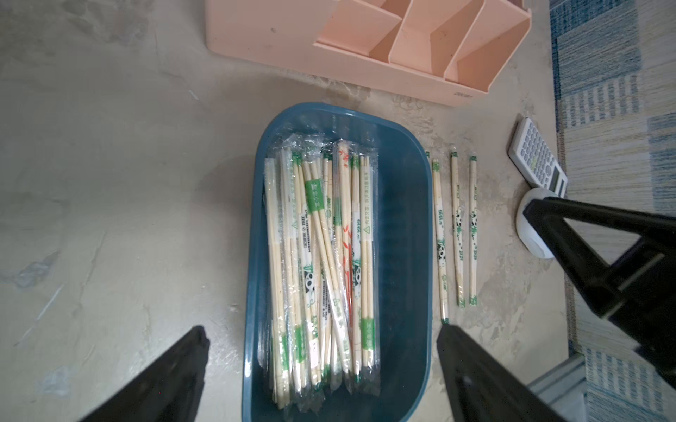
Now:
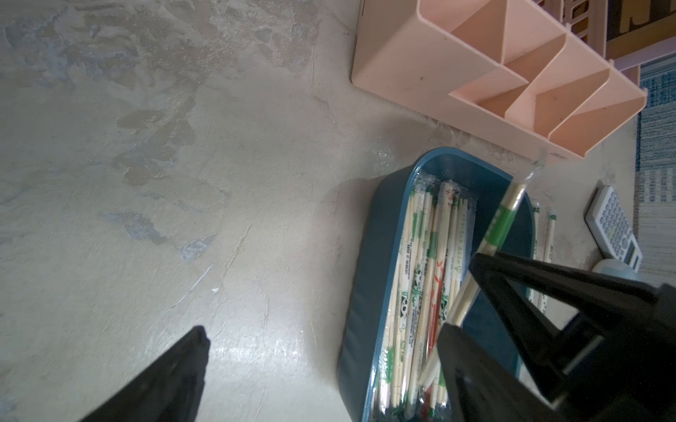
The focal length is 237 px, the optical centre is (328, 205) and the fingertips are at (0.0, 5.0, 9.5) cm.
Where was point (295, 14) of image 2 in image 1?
out of view
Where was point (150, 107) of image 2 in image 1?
out of view
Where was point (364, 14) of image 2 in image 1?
out of view
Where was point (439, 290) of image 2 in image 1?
[349, 255]
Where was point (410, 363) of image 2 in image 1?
[328, 335]
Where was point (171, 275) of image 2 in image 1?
[5, 310]
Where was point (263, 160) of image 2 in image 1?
[107, 156]
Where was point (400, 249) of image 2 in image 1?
[294, 223]
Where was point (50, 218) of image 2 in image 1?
out of view
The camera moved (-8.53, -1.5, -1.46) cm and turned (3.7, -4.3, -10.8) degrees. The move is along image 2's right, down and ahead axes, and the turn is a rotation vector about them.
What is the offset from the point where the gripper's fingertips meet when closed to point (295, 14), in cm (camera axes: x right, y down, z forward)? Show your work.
Same point in image 1: out of view, so can't triangulate
Estimated depth ≈ 21.6 cm
Right of the camera ≈ -2.9 cm
Down from the camera ≈ -16.4 cm
Offset = (right, down, depth) − fingertips = (-2.9, -16.4, 21.6) − (0.0, 5.0, 9.5) = (-2.9, -21.4, 12.1) cm
Between the fingers? no
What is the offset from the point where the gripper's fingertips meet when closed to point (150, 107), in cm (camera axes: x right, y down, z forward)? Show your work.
Same point in image 1: out of view, so can't triangulate
Estimated depth ≈ 17.3 cm
Right of the camera ≈ -13.0 cm
Down from the camera ≈ -6.7 cm
Offset = (right, down, depth) − fingertips = (-13.0, -6.7, 17.3) − (0.0, 5.0, 9.5) = (-13.0, -11.7, 7.8) cm
Between the fingers? no
